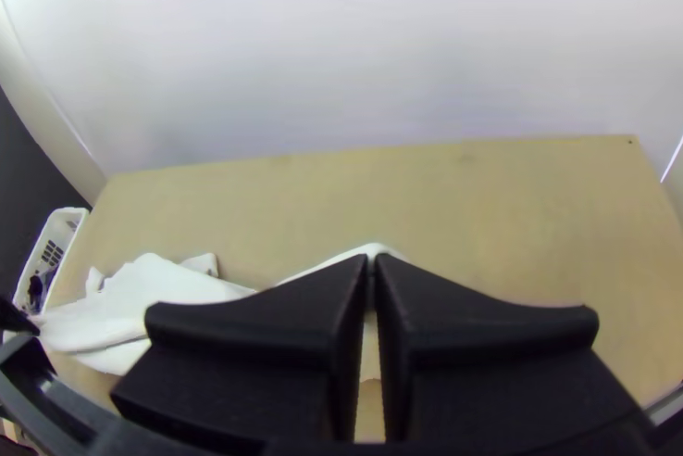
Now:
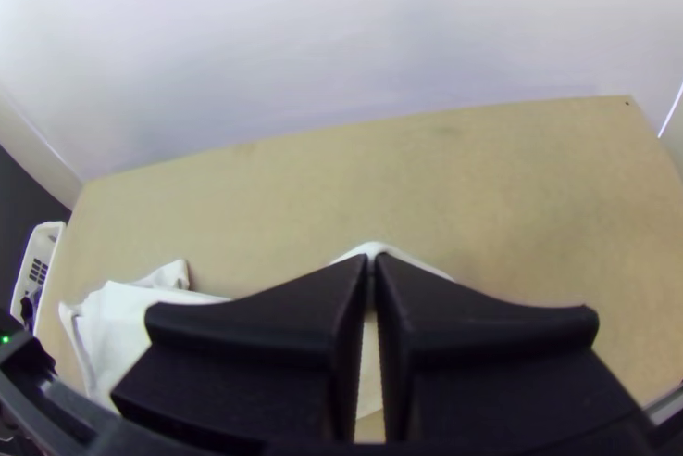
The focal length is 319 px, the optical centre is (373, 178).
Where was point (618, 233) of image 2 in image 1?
[614, 257]
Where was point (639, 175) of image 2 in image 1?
[637, 207]
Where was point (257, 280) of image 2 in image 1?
[281, 278]
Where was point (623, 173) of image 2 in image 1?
[622, 205]
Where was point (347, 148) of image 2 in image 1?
[374, 168]
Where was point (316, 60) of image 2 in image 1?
[350, 85]
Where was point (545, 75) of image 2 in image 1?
[559, 114]
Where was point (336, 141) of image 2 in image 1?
[364, 161]
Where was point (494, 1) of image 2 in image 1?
[516, 43]
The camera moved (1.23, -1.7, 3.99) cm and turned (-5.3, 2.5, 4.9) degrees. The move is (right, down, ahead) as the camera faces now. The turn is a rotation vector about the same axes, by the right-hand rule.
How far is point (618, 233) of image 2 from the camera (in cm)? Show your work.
Same point in image 1: (614, 257)
Lens distortion: too large to triangulate
Depth ≈ 26.5 cm
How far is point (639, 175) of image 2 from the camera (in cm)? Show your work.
Same point in image 1: (637, 207)
Lens distortion: too large to triangulate
Depth ≈ 29.2 cm
